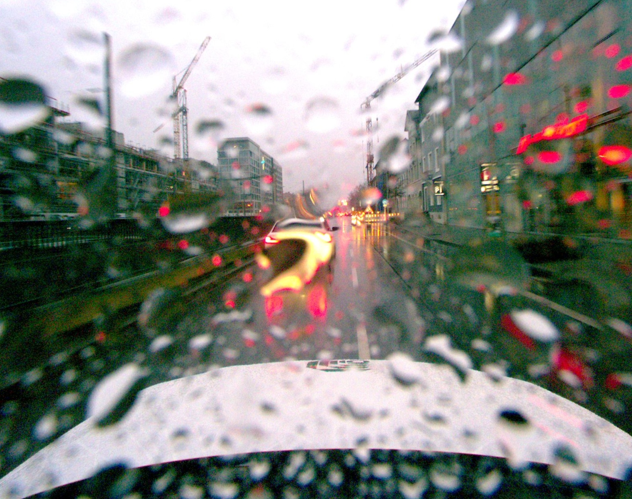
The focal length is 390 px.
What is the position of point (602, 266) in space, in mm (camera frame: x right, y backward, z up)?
(7197, -9553, -411)

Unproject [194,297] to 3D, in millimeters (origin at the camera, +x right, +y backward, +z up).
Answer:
(-2207, -7310, -845)

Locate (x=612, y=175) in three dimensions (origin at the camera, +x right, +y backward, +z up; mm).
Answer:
(10998, -13736, 2694)

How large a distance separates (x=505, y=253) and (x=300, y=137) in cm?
2841

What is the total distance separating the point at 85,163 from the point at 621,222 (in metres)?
78.6

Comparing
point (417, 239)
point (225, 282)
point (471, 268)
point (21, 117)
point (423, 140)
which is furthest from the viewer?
point (417, 239)

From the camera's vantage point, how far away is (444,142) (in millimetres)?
37631

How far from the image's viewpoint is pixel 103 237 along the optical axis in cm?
574

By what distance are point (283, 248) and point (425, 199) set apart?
134 ft

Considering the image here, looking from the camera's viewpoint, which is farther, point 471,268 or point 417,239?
point 417,239

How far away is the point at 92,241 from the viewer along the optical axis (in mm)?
5468

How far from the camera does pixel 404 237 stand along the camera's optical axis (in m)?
48.1

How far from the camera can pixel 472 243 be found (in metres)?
17.4

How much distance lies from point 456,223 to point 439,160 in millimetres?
7845

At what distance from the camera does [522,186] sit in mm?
21400

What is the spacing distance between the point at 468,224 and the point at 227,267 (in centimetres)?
2605

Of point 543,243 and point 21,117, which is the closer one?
point 543,243

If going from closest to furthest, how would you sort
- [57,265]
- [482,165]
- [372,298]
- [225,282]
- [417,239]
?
1. [57,265]
2. [225,282]
3. [482,165]
4. [372,298]
5. [417,239]

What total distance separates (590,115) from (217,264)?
1576 centimetres

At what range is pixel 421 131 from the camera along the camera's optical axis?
47488 mm

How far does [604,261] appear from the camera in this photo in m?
9.92

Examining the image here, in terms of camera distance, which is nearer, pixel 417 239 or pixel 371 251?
pixel 371 251

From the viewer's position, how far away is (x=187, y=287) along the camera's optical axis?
25.2 ft
